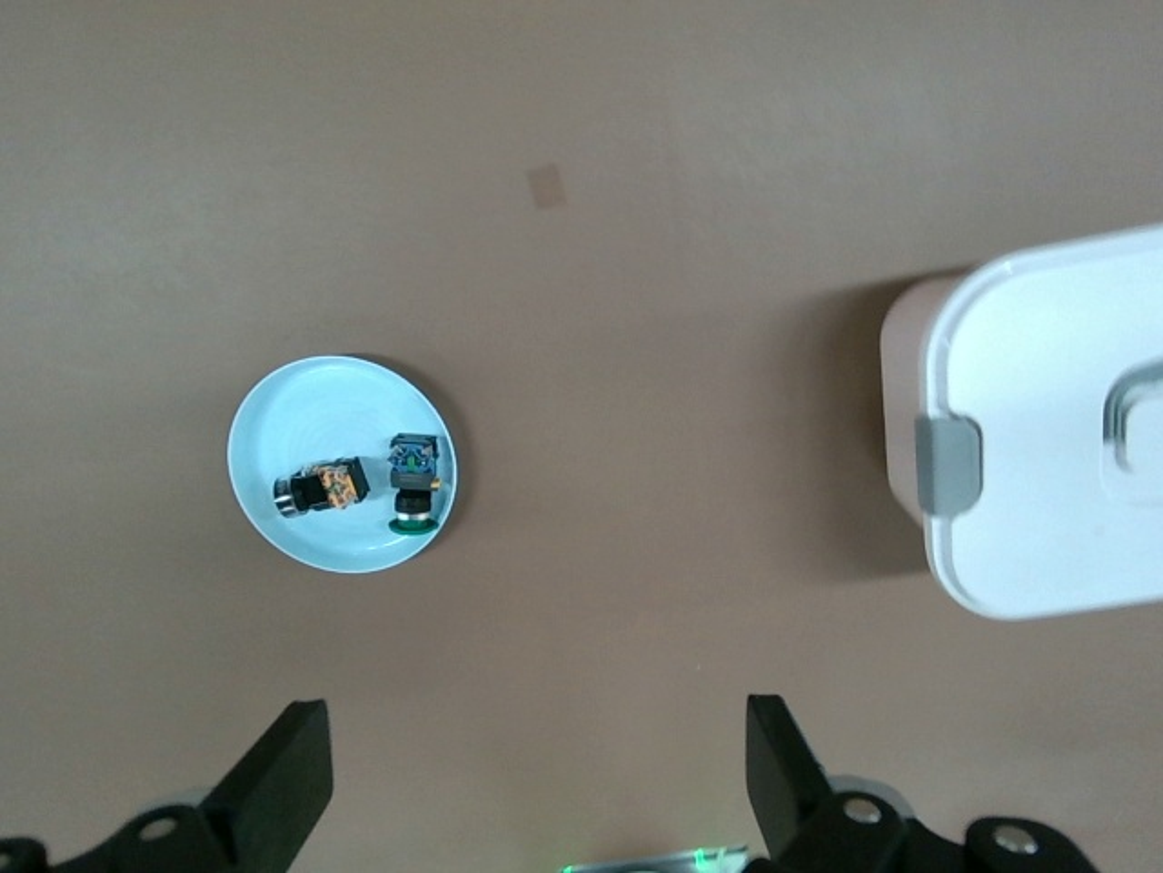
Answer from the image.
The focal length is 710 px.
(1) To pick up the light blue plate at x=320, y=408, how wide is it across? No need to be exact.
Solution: 19 centimetres
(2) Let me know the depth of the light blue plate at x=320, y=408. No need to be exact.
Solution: 58 centimetres
